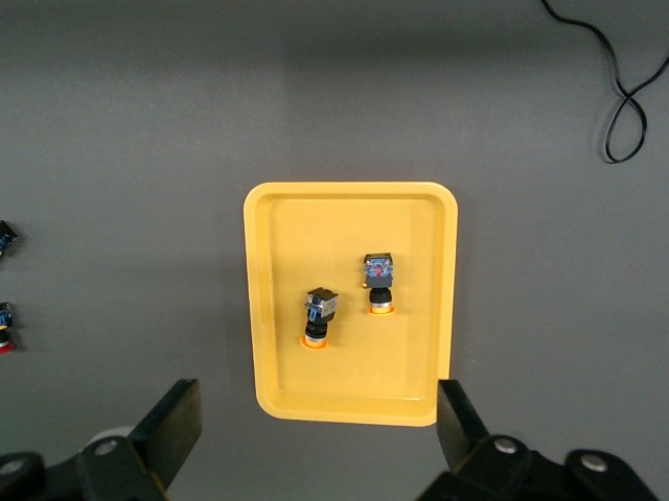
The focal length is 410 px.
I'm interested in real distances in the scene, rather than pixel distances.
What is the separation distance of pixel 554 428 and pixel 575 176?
0.35 m

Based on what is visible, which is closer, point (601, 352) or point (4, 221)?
point (601, 352)

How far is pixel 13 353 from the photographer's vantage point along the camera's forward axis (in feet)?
2.11

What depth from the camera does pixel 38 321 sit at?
0.63 metres

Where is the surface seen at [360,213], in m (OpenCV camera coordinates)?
(0.029, -0.050, 0.526)

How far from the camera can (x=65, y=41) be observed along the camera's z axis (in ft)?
1.72

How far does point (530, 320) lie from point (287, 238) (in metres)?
0.34

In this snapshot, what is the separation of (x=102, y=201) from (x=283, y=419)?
41.3cm

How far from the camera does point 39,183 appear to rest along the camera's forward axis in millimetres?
574

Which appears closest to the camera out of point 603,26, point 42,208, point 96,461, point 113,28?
point 96,461

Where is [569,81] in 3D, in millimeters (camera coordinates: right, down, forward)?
(269, -198, 466)

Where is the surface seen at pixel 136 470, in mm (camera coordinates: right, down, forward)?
(-46, 50, 92)

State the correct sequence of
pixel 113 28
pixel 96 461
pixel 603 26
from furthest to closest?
pixel 113 28
pixel 603 26
pixel 96 461

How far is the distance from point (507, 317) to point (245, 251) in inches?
14.39

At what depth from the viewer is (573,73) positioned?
464 millimetres

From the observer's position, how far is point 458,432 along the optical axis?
11.9 centimetres

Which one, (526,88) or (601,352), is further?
(601,352)

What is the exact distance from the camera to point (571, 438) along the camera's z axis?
0.56 metres

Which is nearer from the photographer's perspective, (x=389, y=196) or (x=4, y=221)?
(x=389, y=196)

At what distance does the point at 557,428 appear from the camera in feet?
1.85

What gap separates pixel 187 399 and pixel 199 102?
18.58 inches

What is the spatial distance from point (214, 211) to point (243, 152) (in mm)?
89

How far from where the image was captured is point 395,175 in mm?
512
